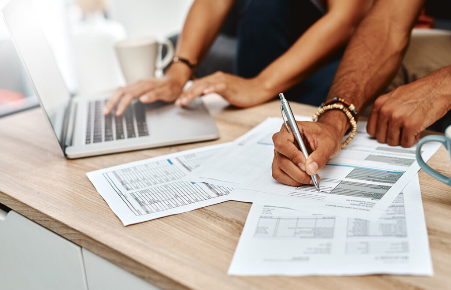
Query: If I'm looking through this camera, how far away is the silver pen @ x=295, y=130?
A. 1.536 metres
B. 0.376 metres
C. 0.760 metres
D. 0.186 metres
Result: C
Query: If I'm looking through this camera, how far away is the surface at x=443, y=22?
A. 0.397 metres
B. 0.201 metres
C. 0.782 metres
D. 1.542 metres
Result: D
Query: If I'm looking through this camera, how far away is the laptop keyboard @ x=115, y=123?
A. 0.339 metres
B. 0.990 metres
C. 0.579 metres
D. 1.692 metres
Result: B
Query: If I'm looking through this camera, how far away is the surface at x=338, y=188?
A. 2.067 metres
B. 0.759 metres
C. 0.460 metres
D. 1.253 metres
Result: B
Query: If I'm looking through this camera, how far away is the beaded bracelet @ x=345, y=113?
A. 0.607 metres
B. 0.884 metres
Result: B
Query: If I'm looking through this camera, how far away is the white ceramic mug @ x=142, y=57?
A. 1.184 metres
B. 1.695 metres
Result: A
